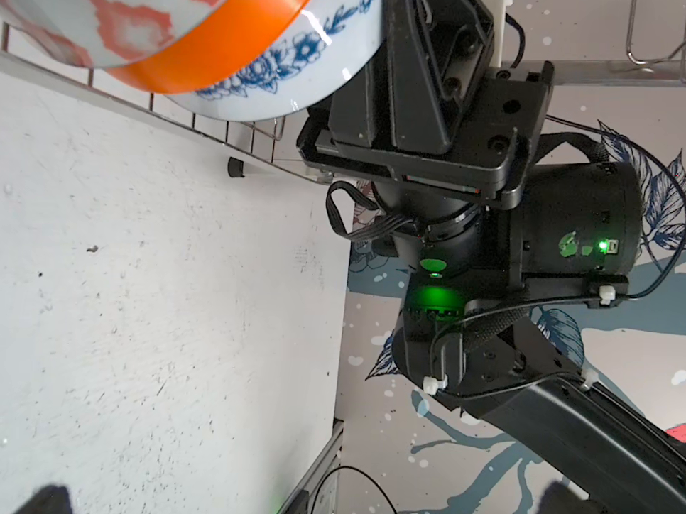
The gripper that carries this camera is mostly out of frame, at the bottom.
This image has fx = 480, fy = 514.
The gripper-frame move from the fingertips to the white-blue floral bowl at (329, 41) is 0.4 in to the right, 2.7 in up and 3.9 in forward.
